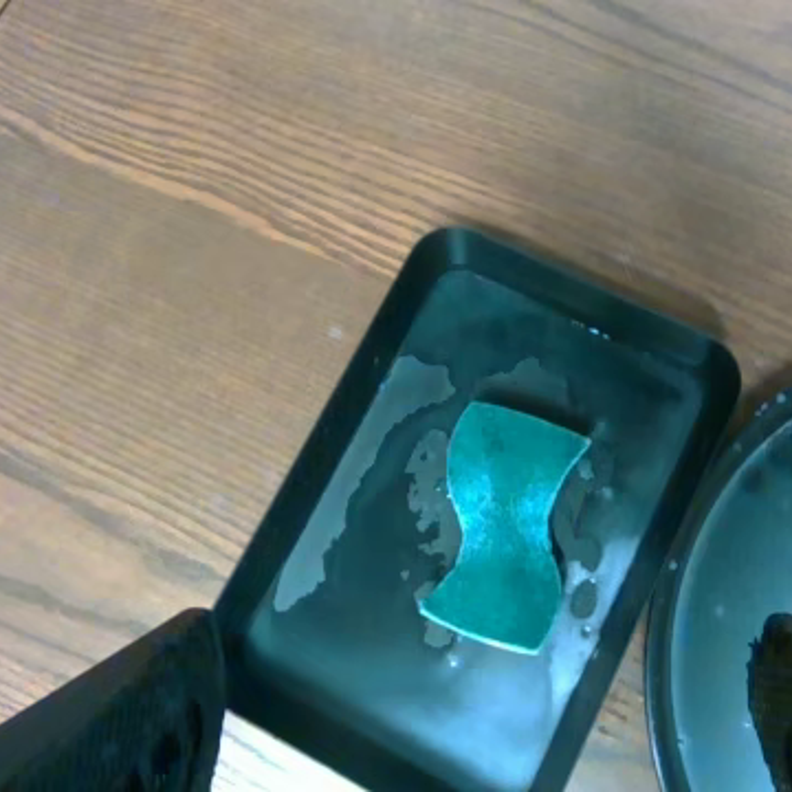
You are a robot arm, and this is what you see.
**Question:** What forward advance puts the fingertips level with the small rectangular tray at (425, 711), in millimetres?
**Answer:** 188mm from the fingertips.

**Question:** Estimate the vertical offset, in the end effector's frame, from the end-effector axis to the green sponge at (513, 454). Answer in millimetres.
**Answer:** You'd move 114mm down.

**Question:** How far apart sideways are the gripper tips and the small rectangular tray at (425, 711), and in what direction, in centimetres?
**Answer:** My estimate is 3.2cm to the left.

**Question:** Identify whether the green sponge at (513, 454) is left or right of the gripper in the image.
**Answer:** Confirmed: right.

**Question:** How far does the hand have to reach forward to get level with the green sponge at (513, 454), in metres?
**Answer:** 0.244m.

